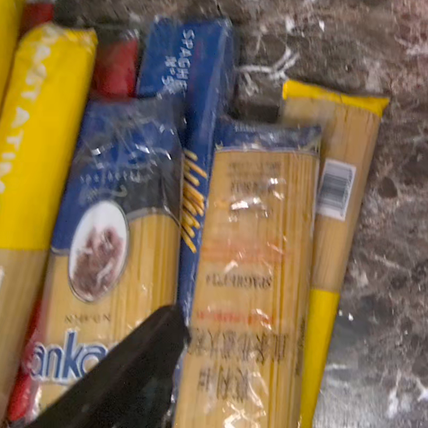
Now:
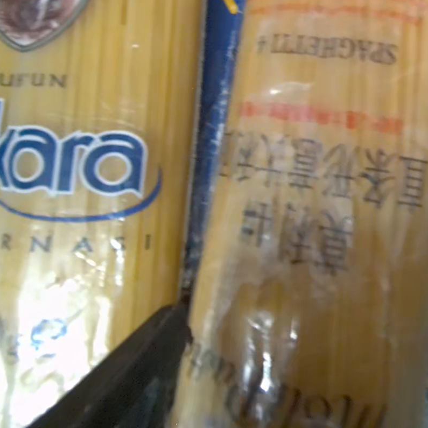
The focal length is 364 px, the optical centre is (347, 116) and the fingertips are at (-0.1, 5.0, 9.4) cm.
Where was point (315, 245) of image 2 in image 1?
[233, 387]
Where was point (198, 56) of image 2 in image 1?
[175, 282]
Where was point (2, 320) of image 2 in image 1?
out of view
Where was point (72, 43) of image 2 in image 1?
[113, 295]
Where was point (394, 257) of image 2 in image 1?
[272, 389]
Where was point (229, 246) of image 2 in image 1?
[191, 393]
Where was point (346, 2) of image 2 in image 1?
[247, 257]
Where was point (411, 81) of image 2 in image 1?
[278, 295]
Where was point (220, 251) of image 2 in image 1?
[187, 396]
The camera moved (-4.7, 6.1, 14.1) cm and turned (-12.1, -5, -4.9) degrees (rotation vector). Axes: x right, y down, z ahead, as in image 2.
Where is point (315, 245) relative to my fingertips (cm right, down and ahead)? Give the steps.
In image 1: (233, 387)
Lens distortion: small
Corrected for the turn = (233, 387) rotated by (12.1, 5, 4.9) degrees = (262, 270)
Parallax in x = 262 − 315 = -53 px
Pixels from centre = 262 − 347 = -85 px
Depth = (focal length × move right − pixels from centre × move ahead) / parallax = (364 × (-4.7) − (-85) × 14.1) / (-53) = (-1710.8 − (-1198.5)) / (-53) = -512.3 / (-53) = 9.7 cm
Right of the camera ≈ -0.8 cm
Down from the camera ≈ 3.2 cm
From the fingertips = (right, down, depth) − fingertips = (-0.8, 3.2, 9.7) − (-0.1, 5.0, 9.4) = (-0.7, -1.8, 0.3) cm
If I closed now, would that point be between the fingertips? maybe
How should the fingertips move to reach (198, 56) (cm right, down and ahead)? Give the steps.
In image 1: (175, 282)
Lens distortion: small, but non-square pixels can throw off triangulation
Estimated depth ≈ 12.2 cm
Right of the camera = (x − centre x) × depth / focal length = (198 − 347) × 12.2 / 364 = -5.0 cm
Down from the camera = (y − centre y) × depth / focal length = (56 − 116) × 12.2 / 364 = -2.0 cm
From the fingertips = (right, down, depth) − fingertips = (-5.0, -2.0, 12.2) − (-0.1, 5.0, 9.4) = (-4.9, -7.0, 2.8) cm
If I closed now, would that point be between the fingertips? no
